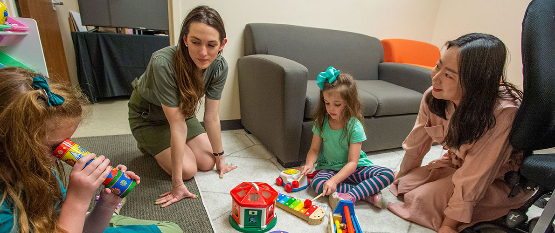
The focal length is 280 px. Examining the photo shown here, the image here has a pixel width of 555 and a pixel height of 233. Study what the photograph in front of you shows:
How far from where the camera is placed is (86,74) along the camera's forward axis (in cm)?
250

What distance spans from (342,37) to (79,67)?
2278 mm

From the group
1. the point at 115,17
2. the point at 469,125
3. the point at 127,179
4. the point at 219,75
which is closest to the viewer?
the point at 127,179

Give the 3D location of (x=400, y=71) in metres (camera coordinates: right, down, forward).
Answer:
(0.93, -0.34, 2.11)

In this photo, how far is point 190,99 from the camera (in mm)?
1223

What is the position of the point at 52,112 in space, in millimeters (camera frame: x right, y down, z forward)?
(-478, -8, 597)

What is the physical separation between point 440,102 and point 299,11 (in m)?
1.28

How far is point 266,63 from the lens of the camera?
159cm

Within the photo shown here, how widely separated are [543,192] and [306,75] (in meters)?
0.99

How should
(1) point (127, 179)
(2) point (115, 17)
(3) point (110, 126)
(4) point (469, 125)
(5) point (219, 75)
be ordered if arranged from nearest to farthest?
(1) point (127, 179) < (4) point (469, 125) < (5) point (219, 75) < (3) point (110, 126) < (2) point (115, 17)

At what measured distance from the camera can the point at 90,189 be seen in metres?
0.64

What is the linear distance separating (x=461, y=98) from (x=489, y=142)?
19cm

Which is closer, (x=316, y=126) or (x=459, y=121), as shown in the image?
(x=459, y=121)

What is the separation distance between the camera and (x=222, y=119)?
209cm

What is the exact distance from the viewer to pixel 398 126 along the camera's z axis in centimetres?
181

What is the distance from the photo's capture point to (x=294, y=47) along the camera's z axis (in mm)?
1965

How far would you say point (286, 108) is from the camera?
4.79ft

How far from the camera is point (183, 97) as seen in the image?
1.20 metres

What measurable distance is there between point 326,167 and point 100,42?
7.50 ft

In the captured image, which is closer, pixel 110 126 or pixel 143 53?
pixel 110 126

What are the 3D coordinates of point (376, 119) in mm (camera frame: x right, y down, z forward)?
(597, 21, 1695)

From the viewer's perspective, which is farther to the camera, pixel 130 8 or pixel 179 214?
pixel 130 8

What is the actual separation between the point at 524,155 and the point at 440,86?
34 cm
